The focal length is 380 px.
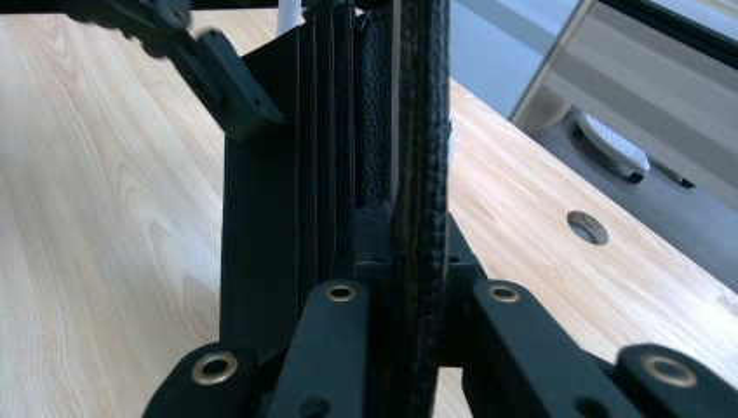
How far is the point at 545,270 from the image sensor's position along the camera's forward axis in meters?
0.354

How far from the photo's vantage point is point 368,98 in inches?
5.57

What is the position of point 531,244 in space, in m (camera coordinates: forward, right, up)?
(0.373, 0.163, -0.034)

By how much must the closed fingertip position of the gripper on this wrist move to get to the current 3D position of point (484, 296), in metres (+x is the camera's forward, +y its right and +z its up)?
(-0.040, 0.014, -0.008)

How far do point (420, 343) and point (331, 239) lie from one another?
81mm

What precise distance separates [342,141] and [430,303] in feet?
0.298

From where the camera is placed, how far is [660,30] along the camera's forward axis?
94.6 cm

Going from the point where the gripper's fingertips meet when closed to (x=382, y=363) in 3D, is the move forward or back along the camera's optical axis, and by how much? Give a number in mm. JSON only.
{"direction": "back", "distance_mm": 31}

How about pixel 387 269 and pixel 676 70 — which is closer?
pixel 387 269

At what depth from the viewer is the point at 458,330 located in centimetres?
7.8

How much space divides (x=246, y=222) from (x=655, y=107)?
1310 mm

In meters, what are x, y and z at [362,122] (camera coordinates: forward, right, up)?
(0.141, -0.002, 0.033)

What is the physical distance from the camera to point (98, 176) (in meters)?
0.306

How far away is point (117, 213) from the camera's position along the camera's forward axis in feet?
0.941

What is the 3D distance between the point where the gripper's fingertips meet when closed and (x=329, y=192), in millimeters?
48

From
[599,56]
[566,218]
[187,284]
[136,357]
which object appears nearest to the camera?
[136,357]

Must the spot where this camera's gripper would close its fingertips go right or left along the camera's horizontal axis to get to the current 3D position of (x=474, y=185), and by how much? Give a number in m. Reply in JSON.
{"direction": "right", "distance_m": 0.108}

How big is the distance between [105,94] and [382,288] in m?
0.415

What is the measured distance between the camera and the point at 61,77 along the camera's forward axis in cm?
37.4

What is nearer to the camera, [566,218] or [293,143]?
[293,143]

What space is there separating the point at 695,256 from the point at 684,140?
511mm

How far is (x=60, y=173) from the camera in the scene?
299 mm

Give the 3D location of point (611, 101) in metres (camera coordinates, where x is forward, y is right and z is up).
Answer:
(1.166, 0.760, 0.336)

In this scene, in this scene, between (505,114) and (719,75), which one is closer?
(719,75)

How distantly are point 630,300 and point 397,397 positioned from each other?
1.226 ft

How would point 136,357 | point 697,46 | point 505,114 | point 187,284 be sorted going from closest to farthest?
point 136,357 → point 187,284 → point 697,46 → point 505,114

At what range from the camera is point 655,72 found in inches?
41.60
